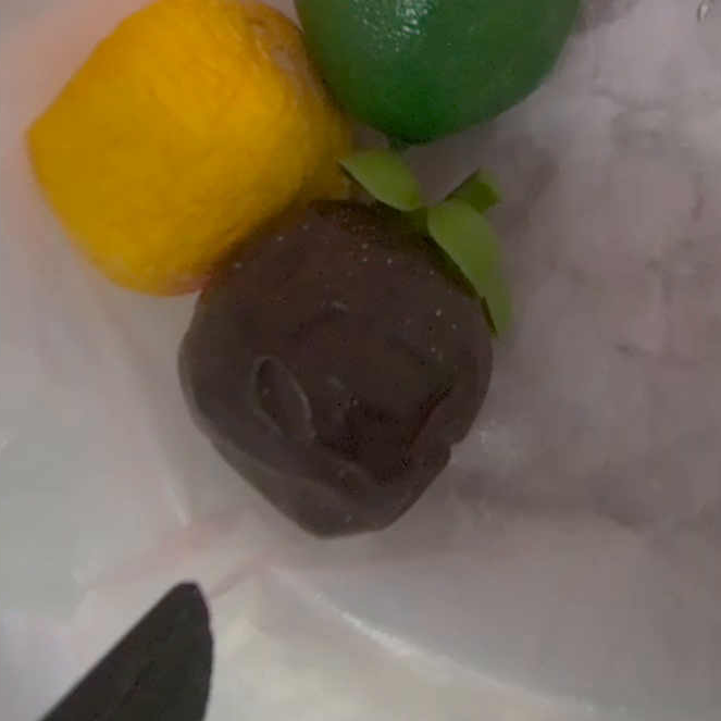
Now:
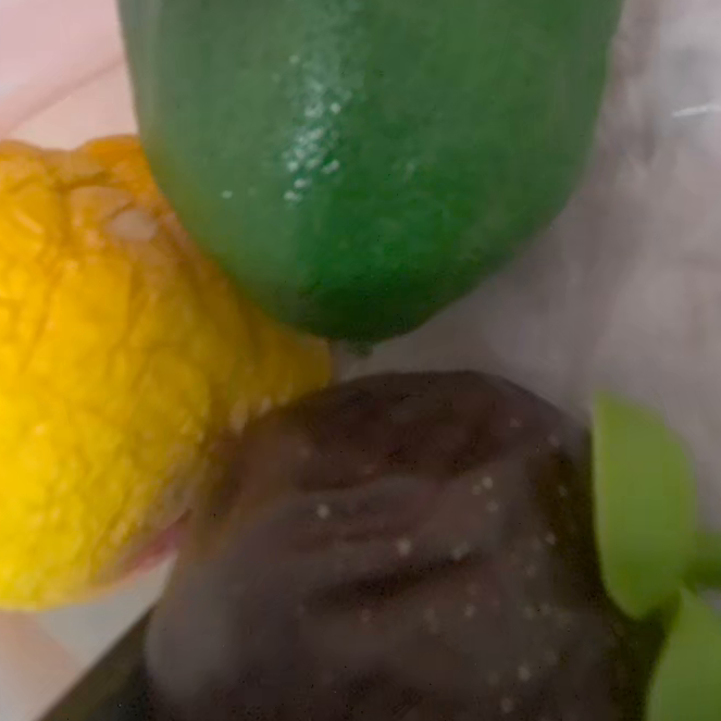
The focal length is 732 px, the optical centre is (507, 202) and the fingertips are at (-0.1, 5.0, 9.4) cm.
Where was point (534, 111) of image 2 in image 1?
[540, 16]
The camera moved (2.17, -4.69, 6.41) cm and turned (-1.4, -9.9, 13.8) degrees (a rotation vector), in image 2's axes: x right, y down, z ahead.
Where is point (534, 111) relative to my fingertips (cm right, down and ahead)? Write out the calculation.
In image 1: (540, 16)
Lens distortion: small, but non-square pixels can throw off triangulation
Depth ≈ 8.1 cm
Right of the camera = (x - centre x) × depth / focal length = (534 - 507) × 8.1 / 732 = 0.3 cm
Down from the camera = (y - centre y) × depth / focal length = (111 - 202) × 8.1 / 732 = -1.0 cm
From the fingertips = (right, down, depth) - fingertips = (0.3, -1.0, 8.1) - (-0.1, 5.0, 9.4) = (0.4, -6.0, -1.3) cm
Between the fingers? no
